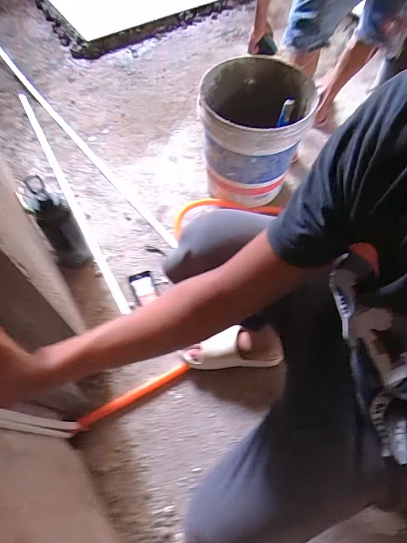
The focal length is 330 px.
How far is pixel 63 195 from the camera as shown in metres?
1.067

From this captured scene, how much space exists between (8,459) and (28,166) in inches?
39.51

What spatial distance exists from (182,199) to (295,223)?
31.48 inches

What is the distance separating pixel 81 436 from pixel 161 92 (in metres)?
1.245

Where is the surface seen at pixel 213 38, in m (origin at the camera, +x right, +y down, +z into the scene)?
(0.043, -0.995, 1.425)

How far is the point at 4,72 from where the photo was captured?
1369 millimetres

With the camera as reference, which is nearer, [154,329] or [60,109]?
[154,329]

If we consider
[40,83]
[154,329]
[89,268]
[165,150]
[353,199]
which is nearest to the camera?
[353,199]

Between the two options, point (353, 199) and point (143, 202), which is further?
point (143, 202)

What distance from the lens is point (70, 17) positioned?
6.750 ft

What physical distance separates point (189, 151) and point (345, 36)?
0.873m

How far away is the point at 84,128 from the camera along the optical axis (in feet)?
3.984

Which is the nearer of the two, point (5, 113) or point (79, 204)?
point (79, 204)

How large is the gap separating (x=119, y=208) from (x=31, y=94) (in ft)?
2.365

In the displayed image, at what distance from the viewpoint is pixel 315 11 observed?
73.7 centimetres

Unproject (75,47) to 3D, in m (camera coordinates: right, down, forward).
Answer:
(-0.580, -1.013, 1.494)

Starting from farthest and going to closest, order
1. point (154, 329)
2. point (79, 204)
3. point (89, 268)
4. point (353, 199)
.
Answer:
1. point (79, 204)
2. point (89, 268)
3. point (154, 329)
4. point (353, 199)

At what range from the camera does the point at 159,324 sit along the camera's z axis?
38.4cm

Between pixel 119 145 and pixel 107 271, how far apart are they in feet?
1.728

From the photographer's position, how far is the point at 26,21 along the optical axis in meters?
1.580

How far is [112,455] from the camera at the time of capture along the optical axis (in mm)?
703

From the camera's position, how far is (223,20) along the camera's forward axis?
4.705 ft

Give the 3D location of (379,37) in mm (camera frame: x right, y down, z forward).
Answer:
(444, -589, 847)
